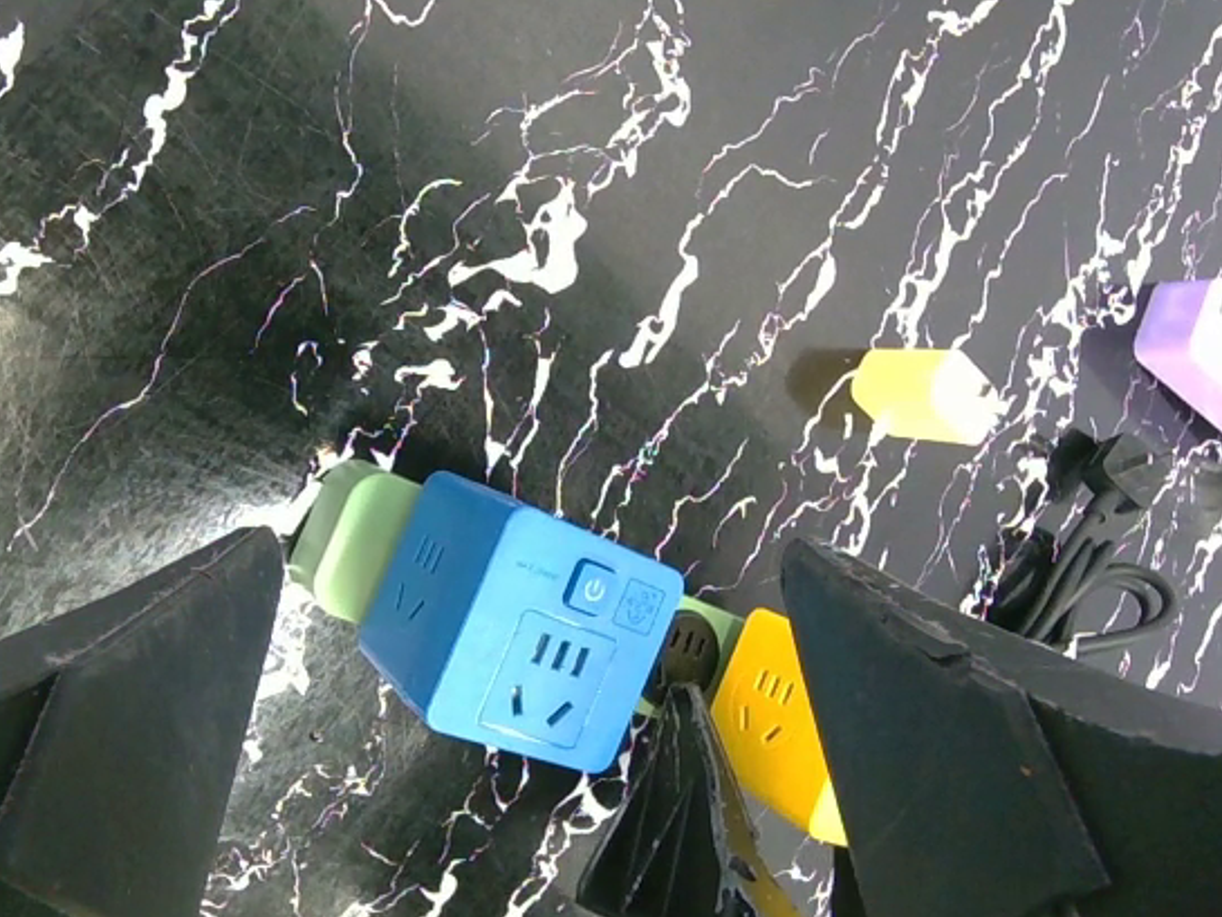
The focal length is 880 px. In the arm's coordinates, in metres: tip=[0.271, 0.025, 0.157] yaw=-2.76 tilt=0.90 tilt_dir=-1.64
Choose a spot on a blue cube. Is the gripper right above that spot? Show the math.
Blue cube: at (512, 626)
Spot straight below the gripper: (316, 470)
Gap right in the image ≈ 0.025 m
Gap up in the image ≈ -0.031 m
Image right, in the arm's axes = (cos(yaw), sin(yaw)) = (cos(-2.76), sin(-2.76)) = (-0.928, -0.372)
Image up, in the arm's axes = (-sin(yaw), cos(yaw)) = (0.372, -0.928)
Move = gap right × image right + gap up × image up = 0.025 × (-0.928, -0.372) + (-0.031) × (0.372, -0.928) = (-0.035, 0.019) m
New position = tip + move = (0.271, 0.025) + (-0.035, 0.019) = (0.236, 0.044) m
Distance to move = √((-0.035)² + 0.019²) = 0.040 m
Lined up (within 0.02 m)? 0.040 ≥ 0.02, so no
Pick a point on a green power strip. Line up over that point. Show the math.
Green power strip: at (364, 505)
Spot straight below the gripper: (316, 470)
Gap right in the image ≈ 0.010 m
Gap up in the image ≈ -0.009 m
Image right, in the arm's axes = (cos(yaw), sin(yaw)) = (cos(-2.76), sin(-2.76)) = (-0.928, -0.372)
Image up, in the arm's axes = (-sin(yaw), cos(yaw)) = (0.372, -0.928)
Move = gap right × image right + gap up × image up = 0.010 × (-0.928, -0.372) + (-0.009) × (0.372, -0.928) = (-0.013, 0.005) m
New position = tip + move = (0.271, 0.025) + (-0.013, 0.005) = (0.258, 0.030) m
Distance to move = √((-0.013)² + 0.005²) = 0.014 m
Lined up to begin with (within 0.02 m)? 0.014 < 0.02, so yes
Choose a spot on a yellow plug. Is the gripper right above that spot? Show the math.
Yellow plug: at (761, 711)
Spot straight below the gripper: (316, 470)
Gap right in the image ≈ 0.138 m
Gap up in the image ≈ -0.085 m
Image right, in the arm's axes = (cos(yaw), sin(yaw)) = (cos(-2.76), sin(-2.76)) = (-0.928, -0.372)
Image up, in the arm's axes = (-sin(yaw), cos(yaw)) = (0.372, -0.928)
Move = gap right × image right + gap up × image up = 0.138 × (-0.928, -0.372) + (-0.085) × (0.372, -0.928) = (-0.160, 0.028) m
New position = tip + move = (0.271, 0.025) + (-0.160, 0.028) = (0.111, 0.053) m
Distance to move = √((-0.160)² + 0.028²) = 0.162 m
Lined up (within 0.02 m)? 0.162 ≥ 0.02, so no
